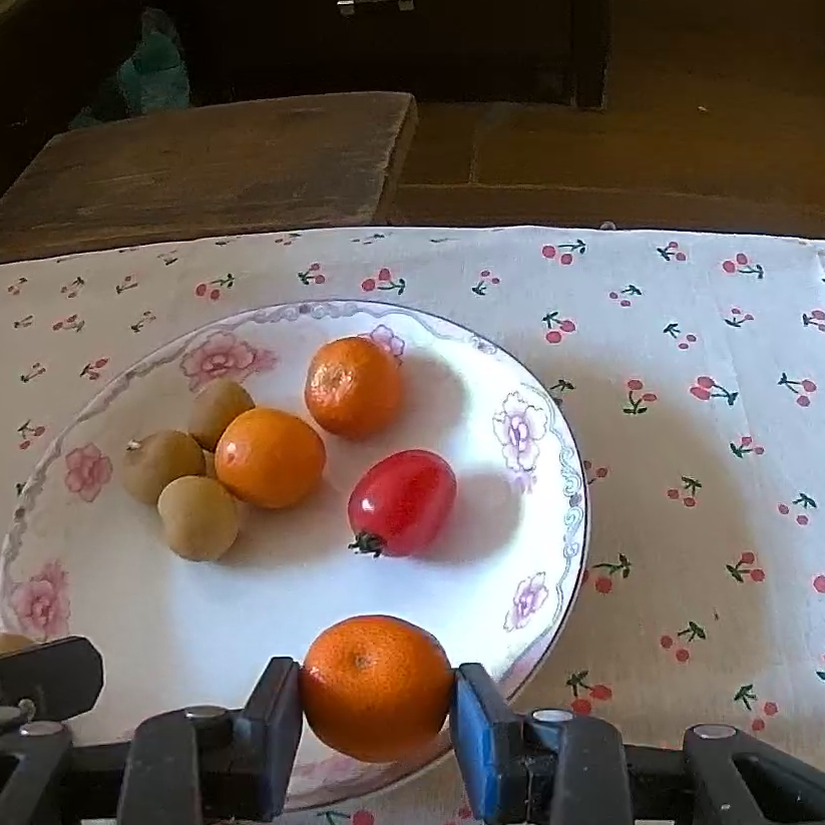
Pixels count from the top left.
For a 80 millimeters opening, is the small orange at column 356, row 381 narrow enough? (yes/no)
yes
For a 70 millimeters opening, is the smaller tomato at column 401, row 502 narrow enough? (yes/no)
yes
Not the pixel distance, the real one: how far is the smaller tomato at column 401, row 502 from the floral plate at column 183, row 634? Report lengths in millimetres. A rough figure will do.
82
